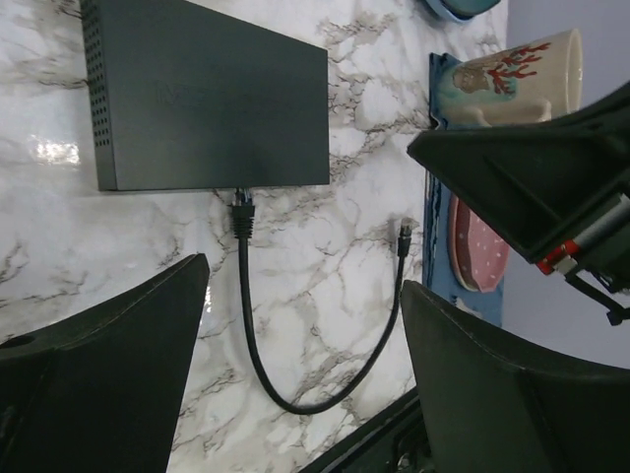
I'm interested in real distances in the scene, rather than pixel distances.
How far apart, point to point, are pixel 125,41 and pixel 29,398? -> ~17.4 cm
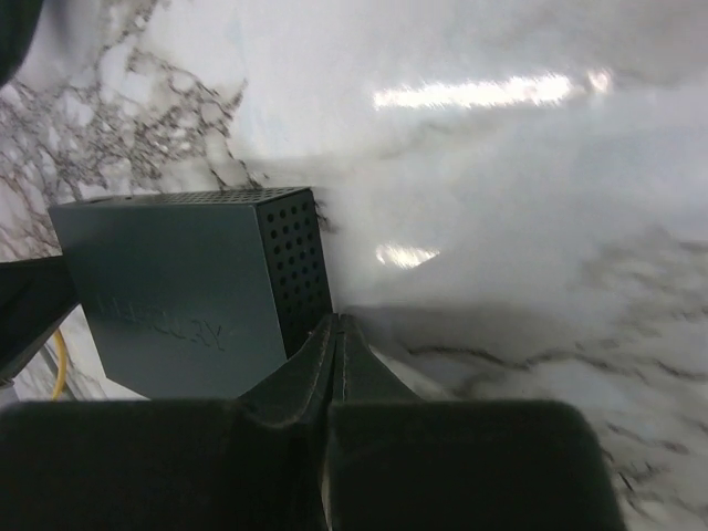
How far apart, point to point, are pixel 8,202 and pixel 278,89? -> ~30.4 cm
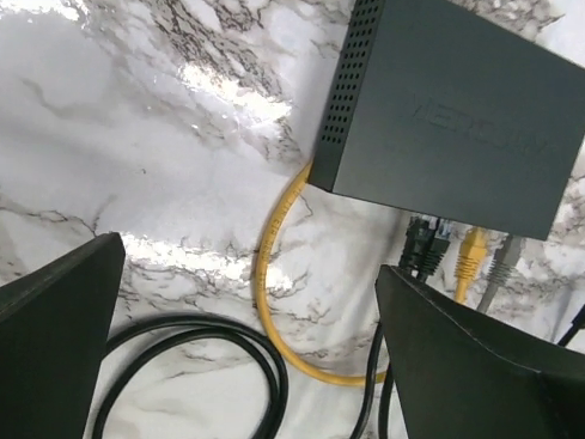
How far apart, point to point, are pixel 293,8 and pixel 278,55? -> ~2.1 cm
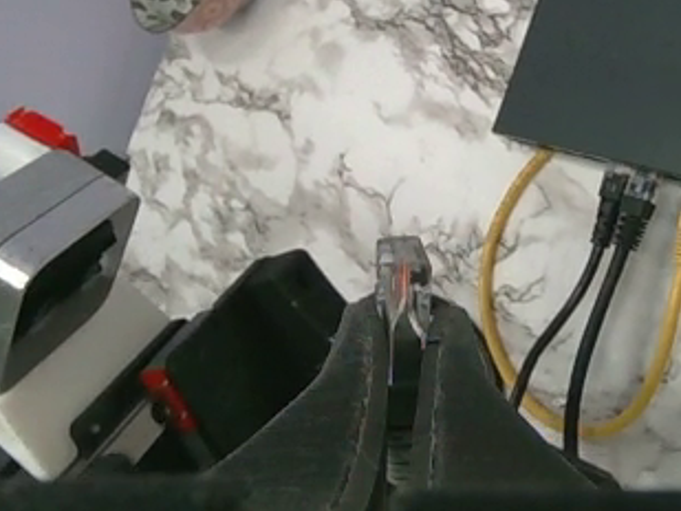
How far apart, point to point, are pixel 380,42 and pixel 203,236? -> ~19.7 cm
